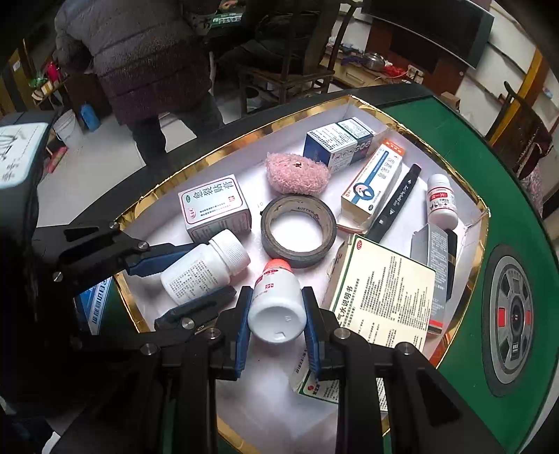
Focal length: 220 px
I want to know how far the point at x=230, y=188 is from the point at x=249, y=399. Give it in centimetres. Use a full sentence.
A straight line from the point at x=230, y=188 to the point at x=249, y=399 would be 14.9 cm long.
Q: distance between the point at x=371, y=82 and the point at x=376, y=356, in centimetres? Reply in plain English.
Straight-line distance, the point at x=371, y=82 to the point at x=376, y=356: 218.7 cm.
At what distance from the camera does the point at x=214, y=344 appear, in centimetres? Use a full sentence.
The point at x=214, y=344 lies at roughly 7.2 cm from the camera.
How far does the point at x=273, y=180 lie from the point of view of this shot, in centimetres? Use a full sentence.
The depth of the point at x=273, y=180 is 16.8 cm.
